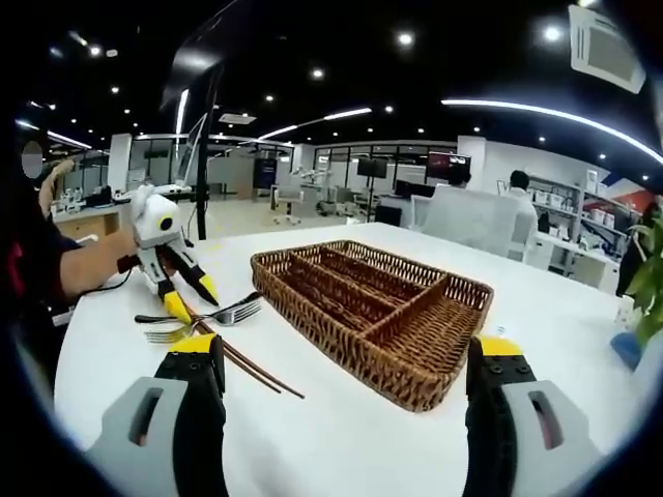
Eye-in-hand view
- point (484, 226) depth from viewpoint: 32.3 inches
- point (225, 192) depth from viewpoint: 200.7 inches
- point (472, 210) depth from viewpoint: 34.5 inches
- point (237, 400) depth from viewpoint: 5.5 inches
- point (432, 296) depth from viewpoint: 12.5 inches
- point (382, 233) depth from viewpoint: 35.2 inches
